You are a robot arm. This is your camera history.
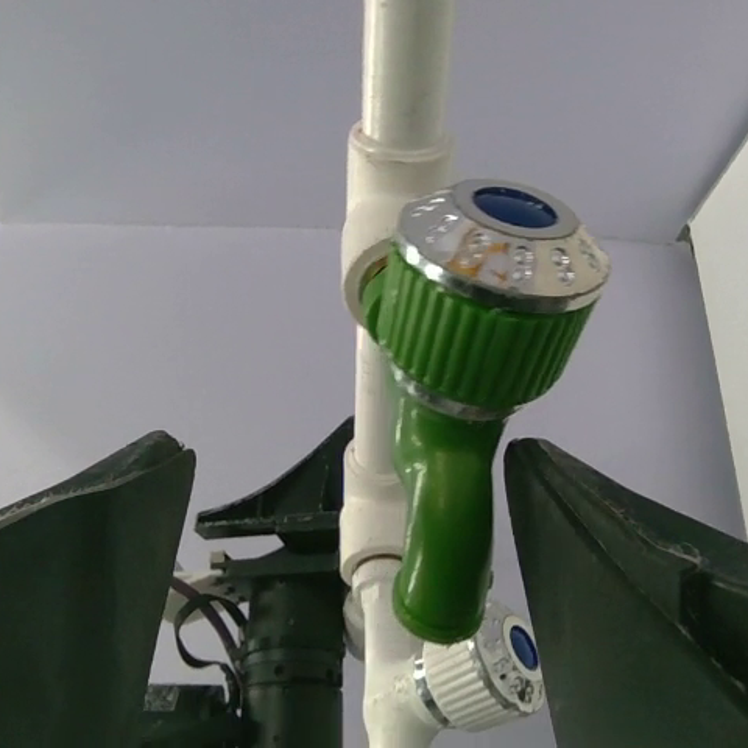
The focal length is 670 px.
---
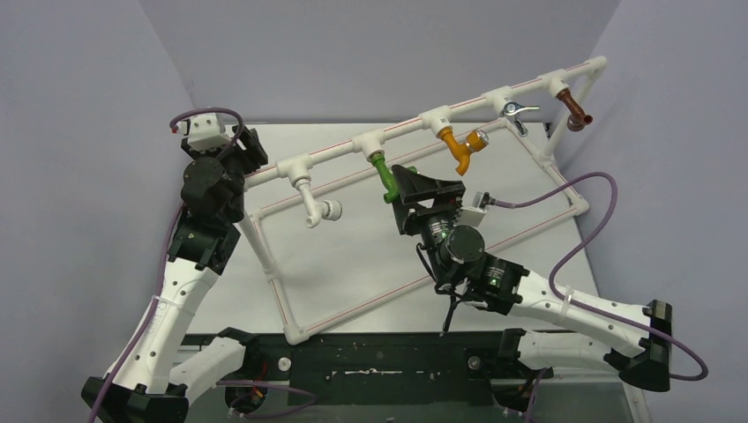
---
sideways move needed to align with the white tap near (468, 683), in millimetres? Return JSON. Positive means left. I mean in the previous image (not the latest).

{"left_mm": -38}

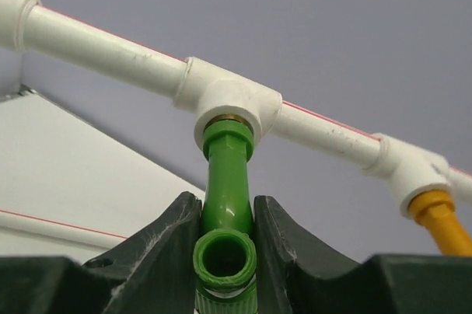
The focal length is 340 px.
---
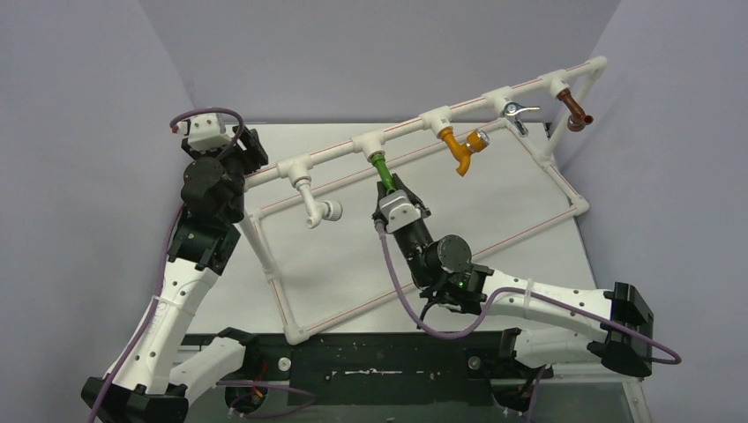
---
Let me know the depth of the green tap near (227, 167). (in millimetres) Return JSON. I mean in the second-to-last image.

{"value_mm": 151}

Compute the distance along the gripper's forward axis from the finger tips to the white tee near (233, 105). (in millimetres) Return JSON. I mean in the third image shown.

{"value_mm": 54}

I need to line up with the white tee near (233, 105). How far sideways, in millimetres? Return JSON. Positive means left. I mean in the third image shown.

{"left_mm": -2}

